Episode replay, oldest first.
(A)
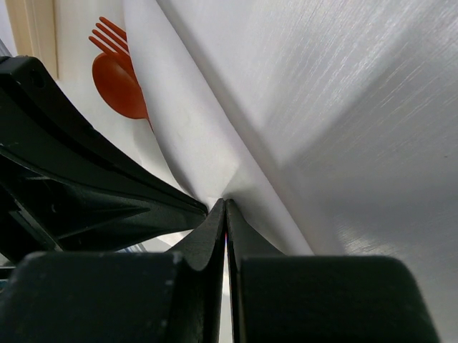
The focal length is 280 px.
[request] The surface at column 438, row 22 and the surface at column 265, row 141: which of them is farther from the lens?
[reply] the surface at column 265, row 141
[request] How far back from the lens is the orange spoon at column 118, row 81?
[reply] around 16.5 centimetres
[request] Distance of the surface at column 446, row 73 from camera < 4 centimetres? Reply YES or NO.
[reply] NO
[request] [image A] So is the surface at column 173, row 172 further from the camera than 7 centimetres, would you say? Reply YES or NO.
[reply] YES
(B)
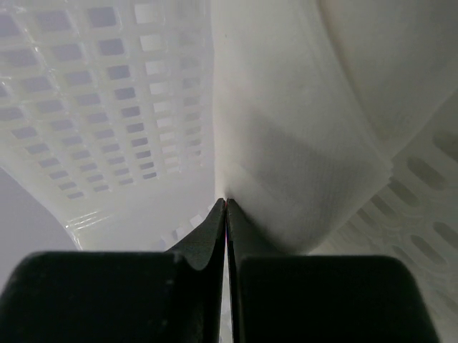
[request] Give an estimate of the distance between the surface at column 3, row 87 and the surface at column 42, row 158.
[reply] around 3.8 centimetres
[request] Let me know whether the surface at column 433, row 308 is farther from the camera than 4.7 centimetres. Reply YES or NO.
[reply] YES
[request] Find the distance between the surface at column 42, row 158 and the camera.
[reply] around 13.5 centimetres
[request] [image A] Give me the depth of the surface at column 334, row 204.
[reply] around 11.0 centimetres
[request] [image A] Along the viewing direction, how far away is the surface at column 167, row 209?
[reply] around 15.3 centimetres
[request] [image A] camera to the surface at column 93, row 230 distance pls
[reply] around 16.3 centimetres
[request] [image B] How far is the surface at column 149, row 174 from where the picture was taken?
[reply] around 17.3 centimetres
